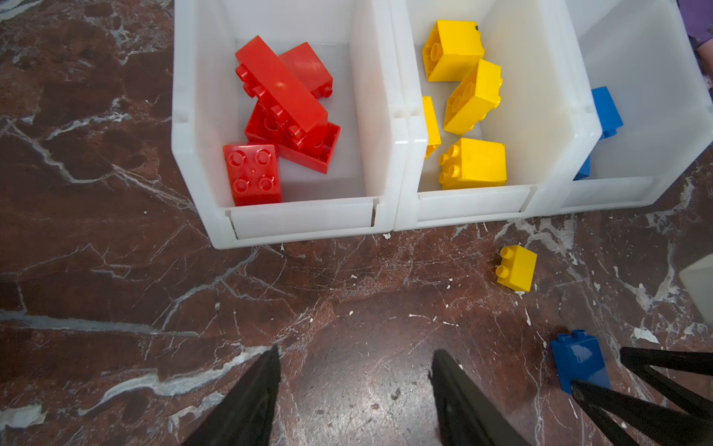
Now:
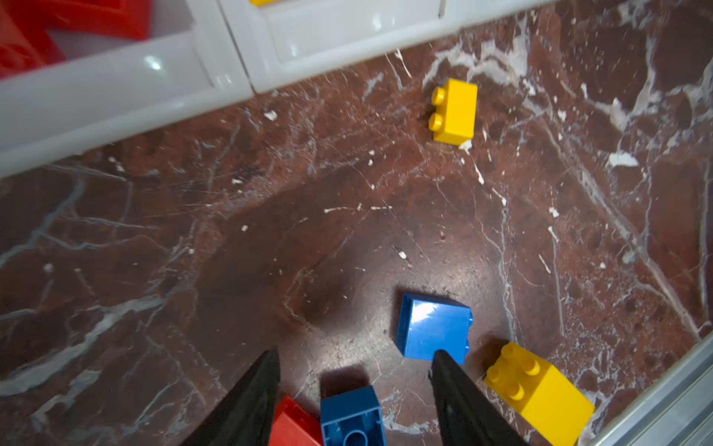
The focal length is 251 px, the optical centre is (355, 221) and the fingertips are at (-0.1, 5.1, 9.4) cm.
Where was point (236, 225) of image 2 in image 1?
[346, 309]
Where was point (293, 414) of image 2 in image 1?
out of view
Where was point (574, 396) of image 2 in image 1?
out of view
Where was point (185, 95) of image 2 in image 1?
[354, 228]
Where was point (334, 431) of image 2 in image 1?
out of view
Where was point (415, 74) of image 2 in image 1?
[491, 230]
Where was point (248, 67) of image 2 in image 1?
[397, 220]
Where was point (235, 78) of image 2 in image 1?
[387, 224]
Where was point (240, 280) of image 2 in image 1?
[338, 352]
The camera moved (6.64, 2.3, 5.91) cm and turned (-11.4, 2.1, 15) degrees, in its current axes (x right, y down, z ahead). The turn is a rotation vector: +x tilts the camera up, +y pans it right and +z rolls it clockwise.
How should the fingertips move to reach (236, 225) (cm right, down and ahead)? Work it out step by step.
Same point in image 1: (346, 309)
Lens distortion: small
Corrected for the turn = (346, 309) rotated by (11.4, -2.1, -15) degrees = (353, 257)
Shift in x = 353 − 236 = 117 px
Pixels from centre = 353 − 355 = -2 px
Depth = (focal length × move right − pixels from centre × move ahead) ÷ shift = (251 × 6.64 − (-2) × 5.91) ÷ 117 = (1666.64 − (-11.82)) ÷ 117 = 1678.46 ÷ 117 = 14.3 cm
Right of the camera = (x − centre x) × depth ÷ focal length = (236 − 355) × 14.3 ÷ 251 = -6.8 cm
Down from the camera = (y − centre y) × depth ÷ focal length = (225 − 221) × 14.3 ÷ 251 = 0.2 cm
Offset = (right, down, depth) − fingertips = (-6.8, 0.2, 14.3) − (-0.1, 5.1, 9.4) = (-6.7, -4.9, 4.9) cm
Between the fingers? no
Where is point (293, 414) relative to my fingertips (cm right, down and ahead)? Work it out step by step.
Same point in image 1: out of view, so can't triangulate
Depth by eye ≈ 13.9 cm
Right of the camera ≈ -3.4 cm
Down from the camera ≈ 10.0 cm
Offset = (right, down, depth) − fingertips = (-3.4, 10.0, 13.9) − (-0.1, 5.1, 9.4) = (-3.3, 4.9, 4.5) cm
Between the fingers? no
